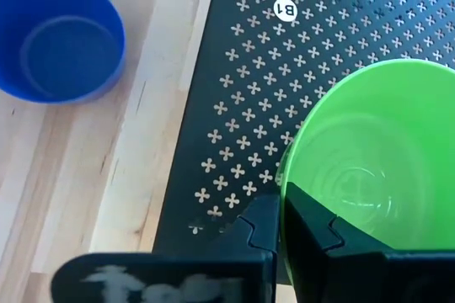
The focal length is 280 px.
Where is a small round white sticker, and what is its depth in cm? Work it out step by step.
Position in the image: (289, 15)
Endpoints: (274, 10), (297, 10)
Size in pixels = 297 − 274 = 23 px
Real size ≈ 1.4 cm
Distance = focal length × real size / size in pixels = 280 × 1.4 / 23 = 17.0 cm
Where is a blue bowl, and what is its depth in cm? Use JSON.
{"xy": [59, 37], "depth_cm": 27.5}
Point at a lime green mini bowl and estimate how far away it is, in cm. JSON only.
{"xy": [405, 156], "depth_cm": 15.5}
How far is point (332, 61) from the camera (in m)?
0.168
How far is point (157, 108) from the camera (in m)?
0.290
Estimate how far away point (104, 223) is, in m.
0.266
